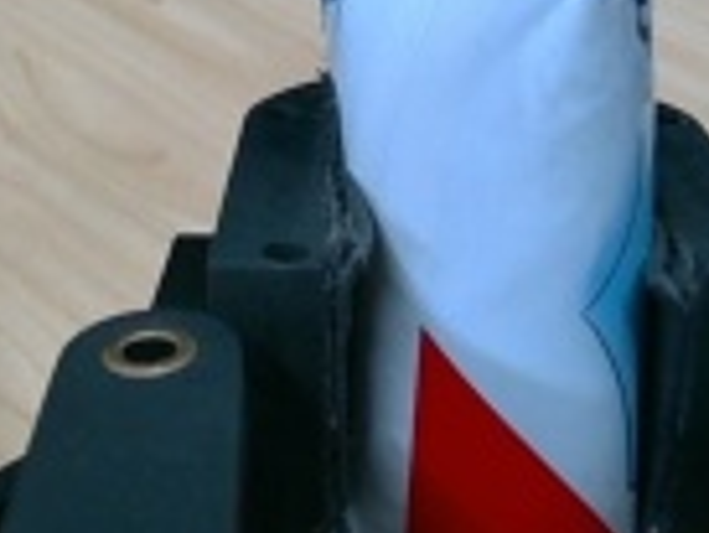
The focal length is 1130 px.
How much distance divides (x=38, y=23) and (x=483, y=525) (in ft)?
1.413

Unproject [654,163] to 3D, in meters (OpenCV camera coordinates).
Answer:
(0.024, -0.008, 0.090)

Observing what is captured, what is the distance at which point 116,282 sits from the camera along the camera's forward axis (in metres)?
0.381

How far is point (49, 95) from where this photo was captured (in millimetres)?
440

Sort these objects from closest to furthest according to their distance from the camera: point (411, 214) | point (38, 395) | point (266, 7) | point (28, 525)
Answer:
point (28, 525)
point (411, 214)
point (38, 395)
point (266, 7)

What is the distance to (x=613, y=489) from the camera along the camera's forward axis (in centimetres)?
8.3

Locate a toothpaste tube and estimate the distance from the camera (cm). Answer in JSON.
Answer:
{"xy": [483, 38], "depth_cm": 7.6}

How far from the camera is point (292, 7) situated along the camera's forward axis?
457mm

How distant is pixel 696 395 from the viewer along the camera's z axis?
79 millimetres

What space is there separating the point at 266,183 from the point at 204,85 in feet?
1.171

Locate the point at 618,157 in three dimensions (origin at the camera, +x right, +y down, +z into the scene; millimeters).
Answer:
(18, -8, 78)

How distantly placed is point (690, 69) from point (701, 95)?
1.4cm

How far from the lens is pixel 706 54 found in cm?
41.2

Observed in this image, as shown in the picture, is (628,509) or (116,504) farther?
(628,509)

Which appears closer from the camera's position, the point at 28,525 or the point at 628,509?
the point at 28,525

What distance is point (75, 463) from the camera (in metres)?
0.064

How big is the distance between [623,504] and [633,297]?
1.5cm

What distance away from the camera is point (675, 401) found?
80 millimetres
